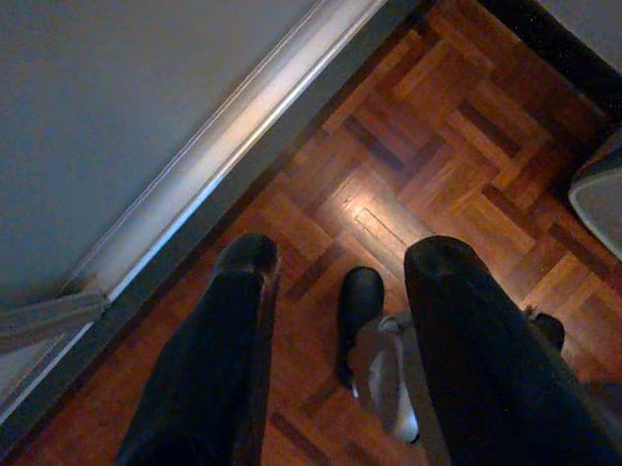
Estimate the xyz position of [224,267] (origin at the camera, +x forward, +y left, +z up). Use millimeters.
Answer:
(83, 19, -7)

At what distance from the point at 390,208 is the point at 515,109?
0.263m

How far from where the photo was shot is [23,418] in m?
0.553

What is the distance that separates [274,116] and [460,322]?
48.6cm

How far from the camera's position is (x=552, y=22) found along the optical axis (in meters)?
0.595

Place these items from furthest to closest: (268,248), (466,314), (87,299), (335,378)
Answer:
(335,378), (87,299), (268,248), (466,314)

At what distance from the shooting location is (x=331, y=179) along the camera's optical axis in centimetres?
63.1

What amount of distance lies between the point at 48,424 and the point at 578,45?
3.279ft

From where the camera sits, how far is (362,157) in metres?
0.634

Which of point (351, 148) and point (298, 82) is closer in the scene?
point (298, 82)

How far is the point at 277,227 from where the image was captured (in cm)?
62.1

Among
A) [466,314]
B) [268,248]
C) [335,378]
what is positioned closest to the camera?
[466,314]

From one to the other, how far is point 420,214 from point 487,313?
58.5 centimetres

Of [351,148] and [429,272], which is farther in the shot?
[351,148]

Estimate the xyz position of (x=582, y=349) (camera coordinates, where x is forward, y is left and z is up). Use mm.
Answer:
(626, -432, -185)

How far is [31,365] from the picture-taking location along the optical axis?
0.515m

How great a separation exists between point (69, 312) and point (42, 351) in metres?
0.100

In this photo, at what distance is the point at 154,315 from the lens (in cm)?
60.4

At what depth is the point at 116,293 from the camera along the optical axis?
527mm

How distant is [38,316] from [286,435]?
395mm

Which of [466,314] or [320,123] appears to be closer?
[466,314]

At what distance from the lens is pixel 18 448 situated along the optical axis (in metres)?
0.594

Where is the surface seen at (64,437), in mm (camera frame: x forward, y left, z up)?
(602, 385, -314)
